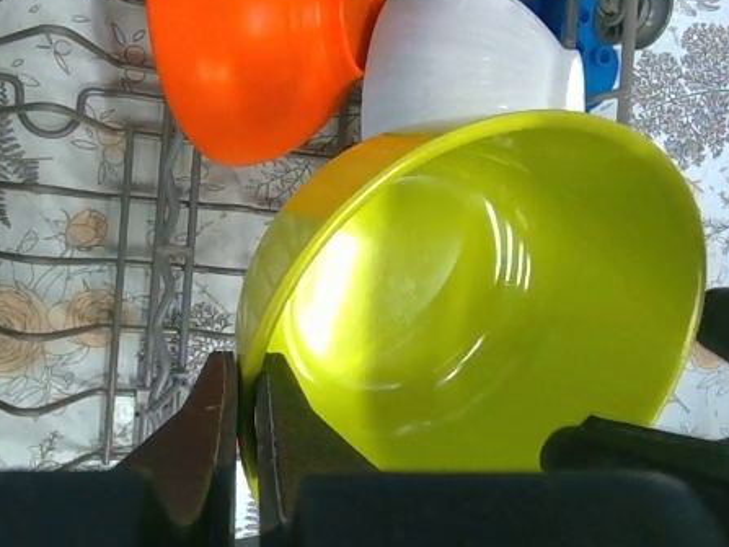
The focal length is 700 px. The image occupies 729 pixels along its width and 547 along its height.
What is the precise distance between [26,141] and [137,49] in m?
0.064

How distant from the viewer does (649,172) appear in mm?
153

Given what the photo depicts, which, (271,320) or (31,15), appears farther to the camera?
(31,15)

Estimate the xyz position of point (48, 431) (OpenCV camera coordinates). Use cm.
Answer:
(-14.0, 7.0, 29.3)

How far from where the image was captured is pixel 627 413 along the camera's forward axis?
7.31 inches

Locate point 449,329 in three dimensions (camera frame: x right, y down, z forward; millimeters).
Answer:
(22, 15, 199)

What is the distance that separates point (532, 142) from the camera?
16.1 centimetres

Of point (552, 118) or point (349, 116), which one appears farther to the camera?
point (349, 116)

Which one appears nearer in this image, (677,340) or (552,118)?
(552,118)

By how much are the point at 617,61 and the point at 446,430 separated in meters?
0.254

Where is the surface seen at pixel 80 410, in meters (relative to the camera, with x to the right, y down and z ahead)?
(-0.127, 0.061, 0.299)

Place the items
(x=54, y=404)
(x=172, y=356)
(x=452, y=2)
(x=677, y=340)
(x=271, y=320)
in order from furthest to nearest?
(x=172, y=356) > (x=54, y=404) > (x=452, y=2) > (x=677, y=340) > (x=271, y=320)

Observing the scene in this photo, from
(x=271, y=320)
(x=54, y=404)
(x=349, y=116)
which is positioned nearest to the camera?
(x=271, y=320)

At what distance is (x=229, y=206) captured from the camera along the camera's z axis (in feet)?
1.033

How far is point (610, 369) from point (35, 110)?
0.792ft

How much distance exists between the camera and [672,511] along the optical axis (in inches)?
1.39

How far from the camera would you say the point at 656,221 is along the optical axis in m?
0.167

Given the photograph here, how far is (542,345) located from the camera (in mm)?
198

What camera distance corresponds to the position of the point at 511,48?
0.261 metres

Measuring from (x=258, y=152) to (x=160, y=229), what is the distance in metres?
0.069

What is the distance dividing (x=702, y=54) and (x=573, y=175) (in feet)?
1.086

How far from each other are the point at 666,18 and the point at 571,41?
37mm

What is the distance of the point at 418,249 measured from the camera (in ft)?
0.620
